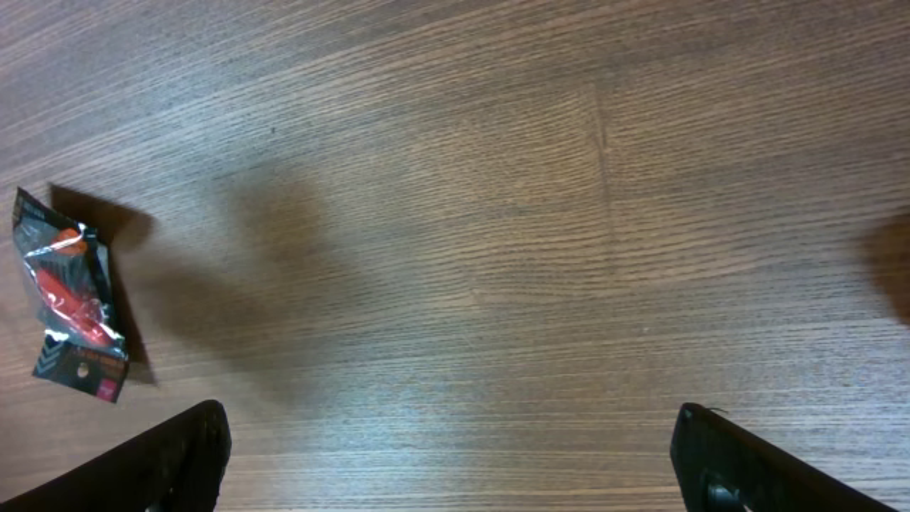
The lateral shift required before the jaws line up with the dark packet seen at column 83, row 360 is twenty-seven centimetres left.
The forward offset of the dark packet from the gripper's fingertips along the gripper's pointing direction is nineteen centimetres.
